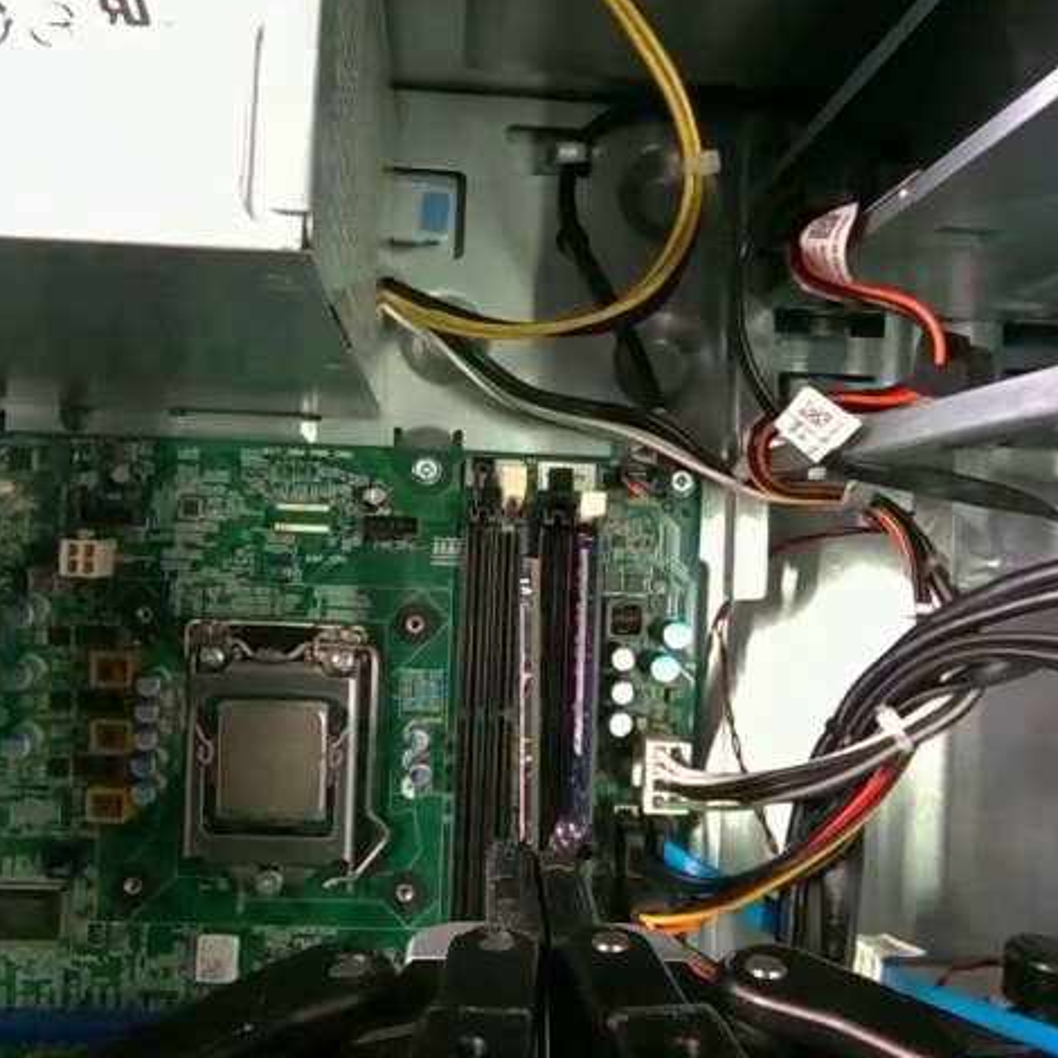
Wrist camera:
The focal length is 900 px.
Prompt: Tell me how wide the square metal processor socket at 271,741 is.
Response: 2.9 centimeters

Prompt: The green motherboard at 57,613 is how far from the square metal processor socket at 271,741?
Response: 7.0 centimeters

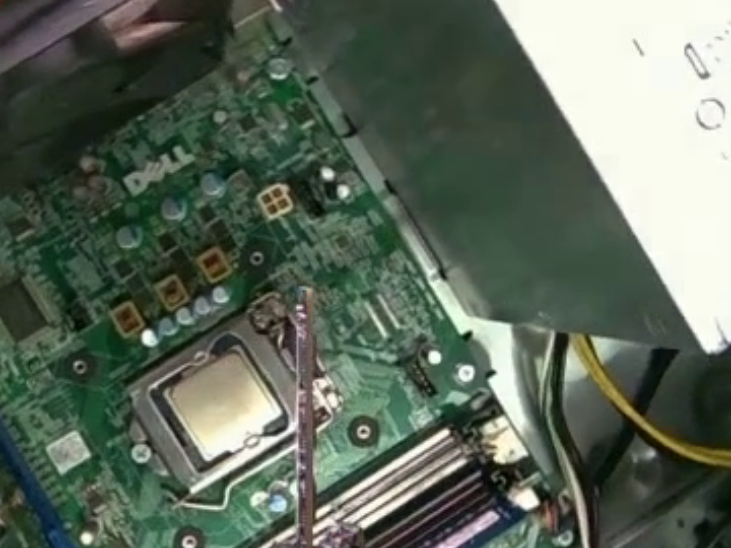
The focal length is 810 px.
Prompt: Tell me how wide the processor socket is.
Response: 5.5 centimeters

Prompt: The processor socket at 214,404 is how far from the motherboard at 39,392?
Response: 6.3 centimeters

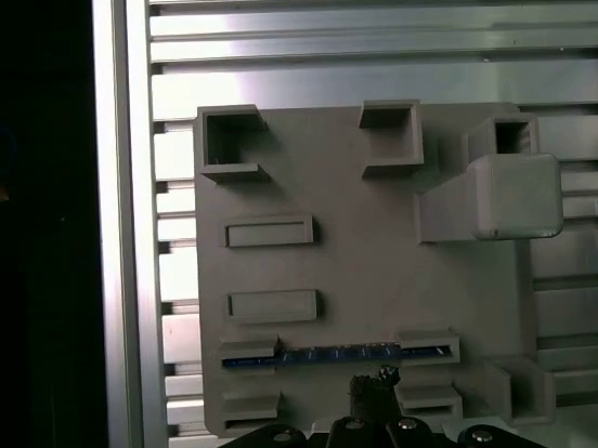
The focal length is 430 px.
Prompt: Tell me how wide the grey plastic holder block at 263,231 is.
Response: 1.8 centimeters

